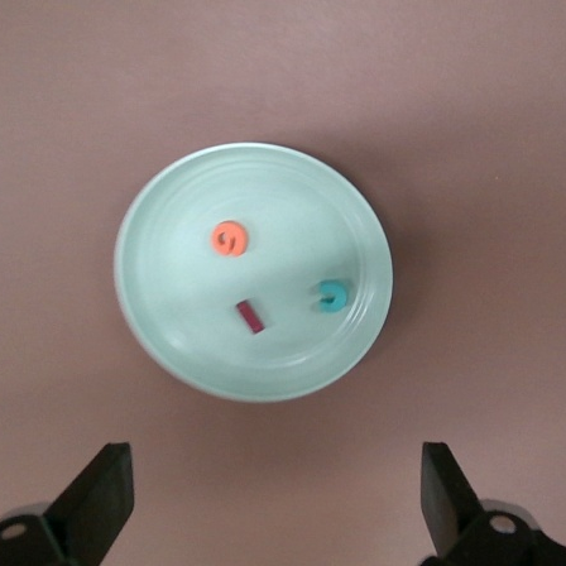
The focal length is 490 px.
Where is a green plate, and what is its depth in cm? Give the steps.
Pixel: (312, 228)
Endpoints: (115, 272), (391, 272)
Span in pixels = 391 − 115 = 276 px
Actual span ≈ 19.6 cm
Depth = focal length × actual span ÷ span in pixels = 490 × 19.6 ÷ 276 = 34.8 cm
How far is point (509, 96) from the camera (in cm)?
33.2
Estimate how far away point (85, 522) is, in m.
0.118
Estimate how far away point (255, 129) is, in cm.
34.1
